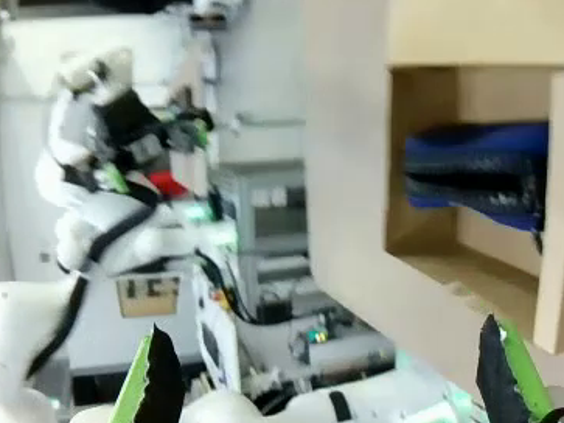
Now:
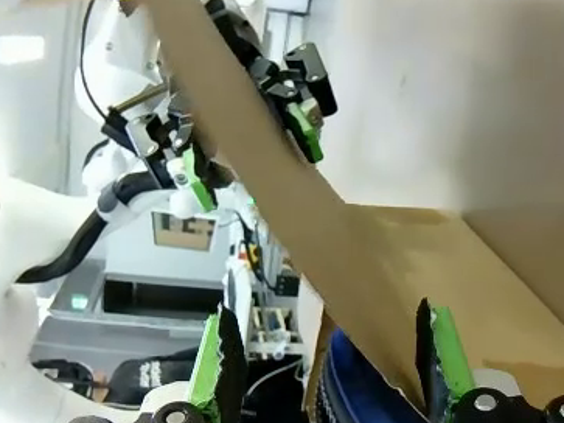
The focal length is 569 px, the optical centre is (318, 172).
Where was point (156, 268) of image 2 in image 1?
[120, 357]
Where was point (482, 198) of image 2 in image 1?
hidden
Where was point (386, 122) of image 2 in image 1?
[373, 56]
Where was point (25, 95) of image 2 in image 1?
out of view
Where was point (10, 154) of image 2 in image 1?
out of view
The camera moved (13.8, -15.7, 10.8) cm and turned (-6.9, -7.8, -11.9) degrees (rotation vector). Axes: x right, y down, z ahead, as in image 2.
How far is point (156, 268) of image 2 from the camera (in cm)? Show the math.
In image 1: (120, 357)
Lens distortion: too large to triangulate
Estimated depth: about 564.3 cm
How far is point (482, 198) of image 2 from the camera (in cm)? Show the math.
In image 1: hidden, so can't triangulate
Estimated depth: about 37.3 cm
